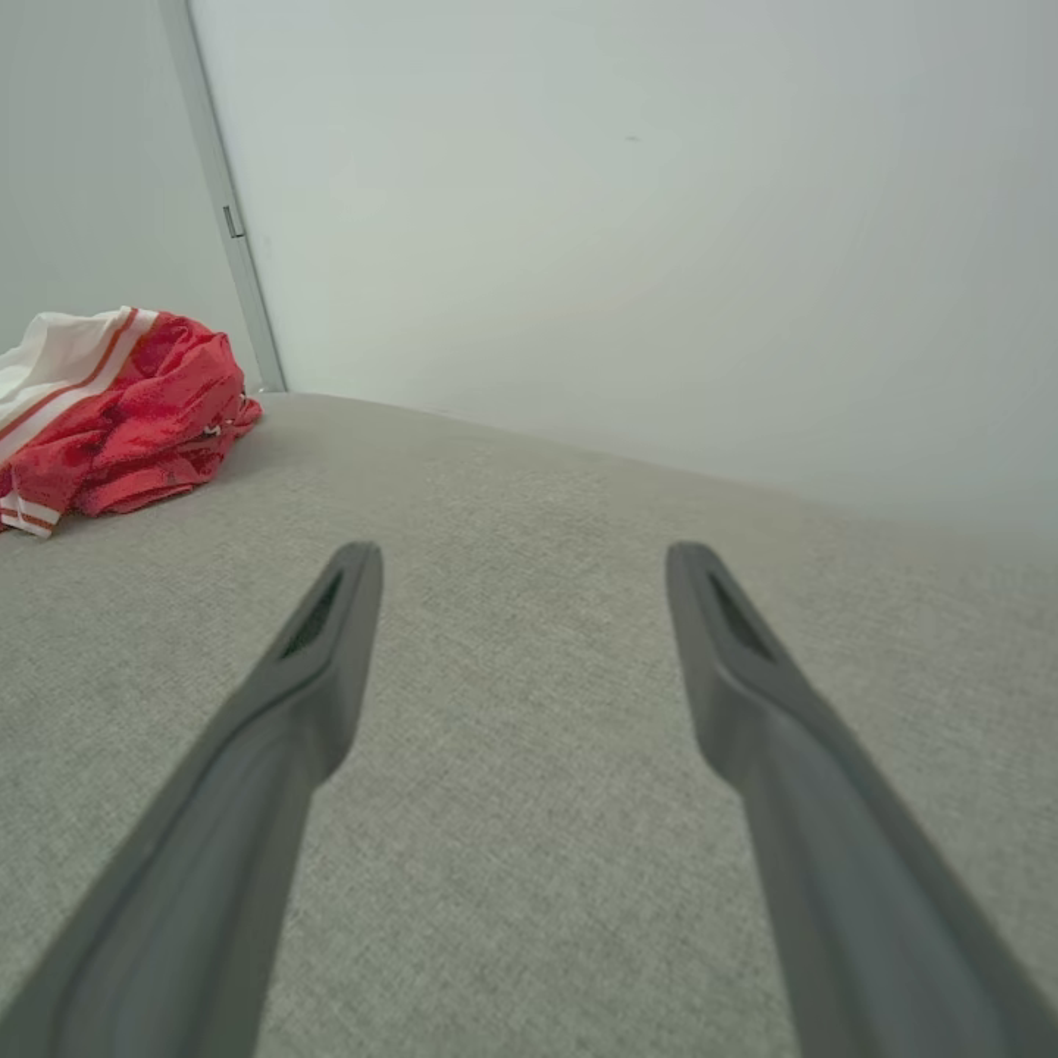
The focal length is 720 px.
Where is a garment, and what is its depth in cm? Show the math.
Position in the image: (88, 428)
Opposite edges: (44, 315), (103, 511)
Apparent size = √((103 − 44)² + (511 − 315)²) = 205 px
True size ≈ 11.4 cm
Depth = focal length × true size ÷ apparent size = 720 × 11.4 ÷ 205 = 40.0 cm
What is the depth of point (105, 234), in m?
0.775
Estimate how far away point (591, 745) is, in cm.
21.2
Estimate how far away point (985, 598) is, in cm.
27.0
